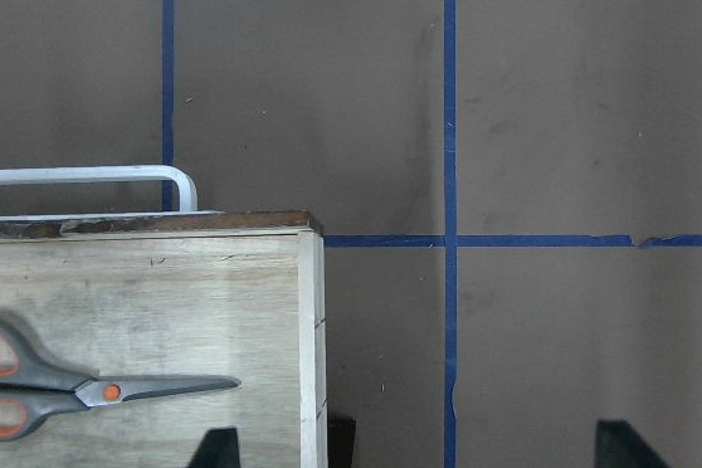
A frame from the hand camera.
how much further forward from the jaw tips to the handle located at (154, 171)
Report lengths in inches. 7.8 inches in the pointing direction.
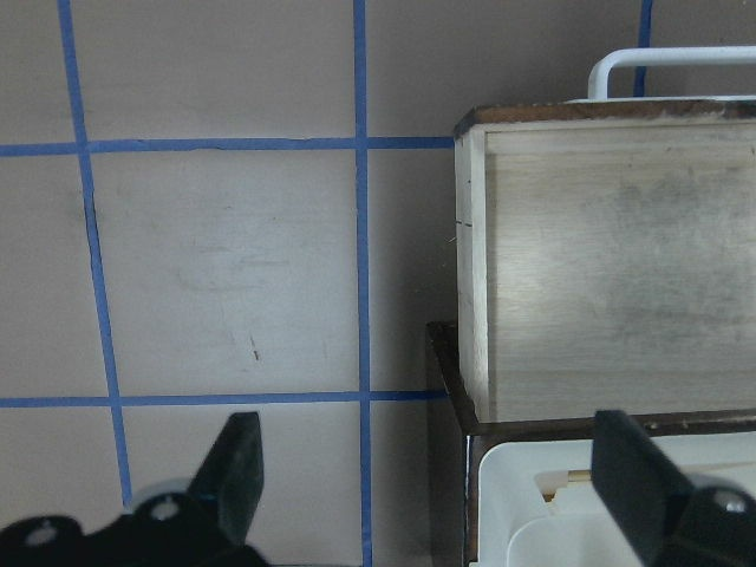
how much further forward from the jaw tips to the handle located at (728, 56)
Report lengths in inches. 9.8 inches in the pointing direction.
